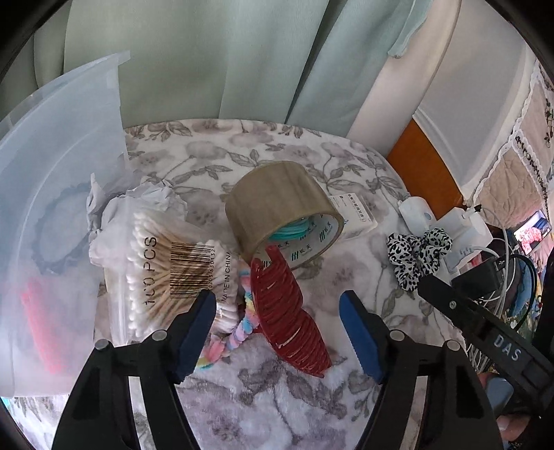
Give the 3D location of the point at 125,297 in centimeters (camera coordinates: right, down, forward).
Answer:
(-9.0, 3.6, 10.0)

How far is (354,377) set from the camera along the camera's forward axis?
149mm

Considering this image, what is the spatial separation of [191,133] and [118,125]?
146 mm

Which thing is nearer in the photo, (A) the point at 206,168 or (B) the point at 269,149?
(A) the point at 206,168

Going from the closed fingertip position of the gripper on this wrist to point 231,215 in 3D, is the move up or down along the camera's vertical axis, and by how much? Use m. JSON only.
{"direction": "up", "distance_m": 0.052}

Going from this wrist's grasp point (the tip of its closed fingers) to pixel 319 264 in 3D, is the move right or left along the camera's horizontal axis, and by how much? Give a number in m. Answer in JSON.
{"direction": "right", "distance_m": 0.043}

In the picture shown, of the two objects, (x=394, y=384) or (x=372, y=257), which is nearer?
(x=394, y=384)

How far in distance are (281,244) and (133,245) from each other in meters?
0.136

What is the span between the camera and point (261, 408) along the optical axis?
125 millimetres

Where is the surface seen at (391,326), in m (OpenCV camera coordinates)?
(0.119, 0.091, 0.181)

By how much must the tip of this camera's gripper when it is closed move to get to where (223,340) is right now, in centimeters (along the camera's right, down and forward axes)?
(-3.7, 3.7, 0.2)

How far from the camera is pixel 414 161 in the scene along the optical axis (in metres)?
0.293

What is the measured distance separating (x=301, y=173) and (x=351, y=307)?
4.04 inches

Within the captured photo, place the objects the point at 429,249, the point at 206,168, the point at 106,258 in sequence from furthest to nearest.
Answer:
the point at 206,168
the point at 429,249
the point at 106,258

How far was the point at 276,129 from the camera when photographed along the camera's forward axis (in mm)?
316

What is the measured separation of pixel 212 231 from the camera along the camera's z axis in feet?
0.664

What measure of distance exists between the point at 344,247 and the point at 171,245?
174mm

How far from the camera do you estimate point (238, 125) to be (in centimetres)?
29.9

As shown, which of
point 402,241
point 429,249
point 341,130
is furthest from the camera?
point 341,130

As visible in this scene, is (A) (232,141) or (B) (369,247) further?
(A) (232,141)

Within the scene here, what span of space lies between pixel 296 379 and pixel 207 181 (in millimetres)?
225

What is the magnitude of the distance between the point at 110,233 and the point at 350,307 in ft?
0.497

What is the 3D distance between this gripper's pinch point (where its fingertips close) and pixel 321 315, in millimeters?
71

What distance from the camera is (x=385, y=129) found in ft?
1.130

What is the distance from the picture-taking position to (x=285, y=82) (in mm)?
243

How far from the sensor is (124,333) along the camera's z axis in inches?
3.85

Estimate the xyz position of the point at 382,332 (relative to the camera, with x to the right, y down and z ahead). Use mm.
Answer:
(43, 38, 72)
